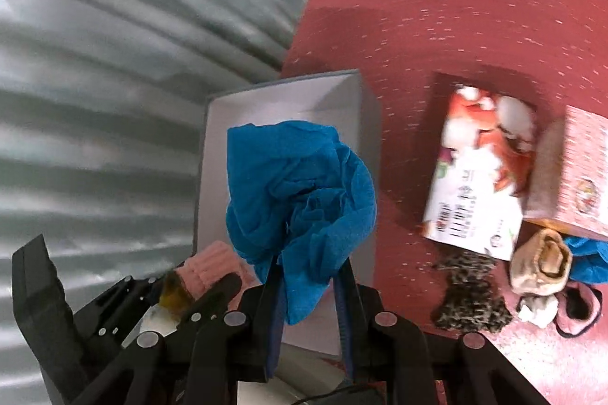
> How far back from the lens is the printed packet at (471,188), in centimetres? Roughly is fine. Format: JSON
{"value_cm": 23}
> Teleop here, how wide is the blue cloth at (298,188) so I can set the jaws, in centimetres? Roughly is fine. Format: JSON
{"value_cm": 6}
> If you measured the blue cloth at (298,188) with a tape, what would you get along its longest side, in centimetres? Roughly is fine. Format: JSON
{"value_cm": 9}
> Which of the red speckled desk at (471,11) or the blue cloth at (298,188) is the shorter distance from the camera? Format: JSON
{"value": "blue cloth"}
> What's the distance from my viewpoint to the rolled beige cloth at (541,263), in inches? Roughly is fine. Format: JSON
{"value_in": 8}
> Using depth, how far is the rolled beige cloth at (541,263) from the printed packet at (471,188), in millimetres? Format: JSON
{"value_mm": 100}
